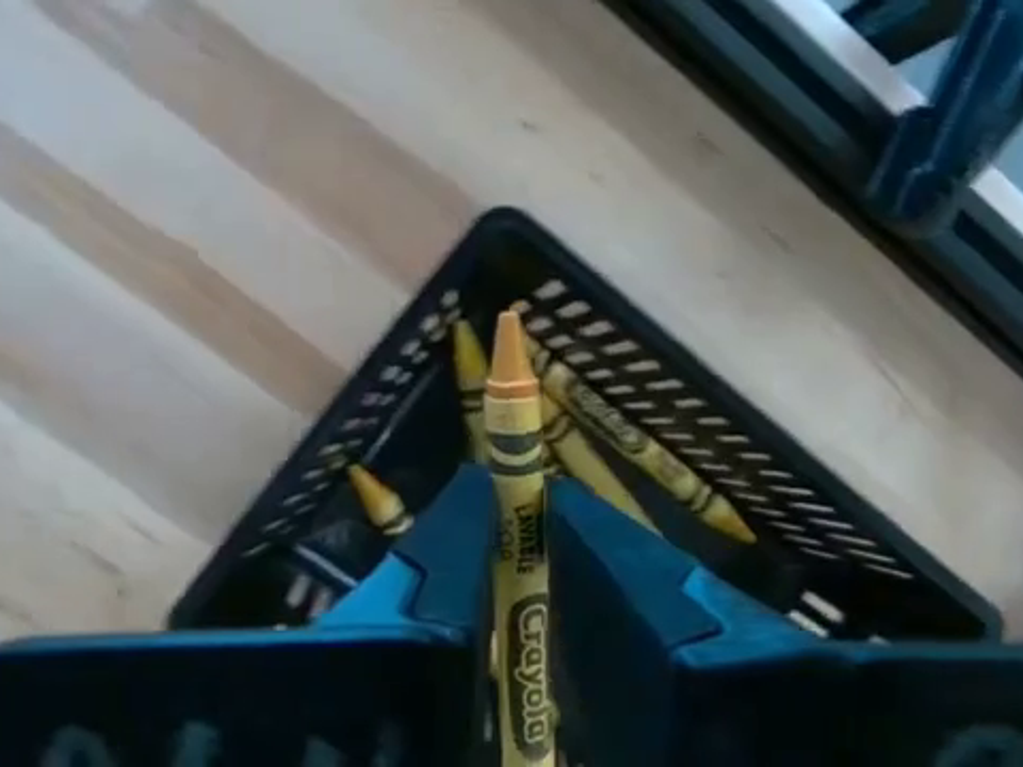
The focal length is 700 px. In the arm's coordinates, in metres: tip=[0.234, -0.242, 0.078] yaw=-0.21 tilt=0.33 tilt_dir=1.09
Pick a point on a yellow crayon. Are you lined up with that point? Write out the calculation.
Yellow crayon: at (506, 435)
Going straight down, the gripper lands at: (481, 439)
Error right in the picture ≈ -0.005 m (measured in the arm's xy plane; from this camera angle, the point appears right of the landing spot)
Error up in the picture ≈ 0.011 m
Picture right, in the arm's axes = (cos(yaw), sin(yaw)) = (cos(-0.21), sin(-0.21)) = (0.978, -0.208)
Picture up, in the arm's axes = (-sin(yaw), cos(yaw)) = (0.208, 0.978)
Move = error right × picture right + error up × picture up = -0.005 × (0.978, -0.208) + 0.011 × (0.208, 0.978) = (-0.003, 0.012) m
Goal = tip + move = (0.234, -0.242) + (-0.003, 0.012) = (0.231, -0.230) m
Distance to move = √((-0.003)² + 0.012²) = 0.012 m
Lined up (within 0.02 m)? 0.012 < 0.02, so yes
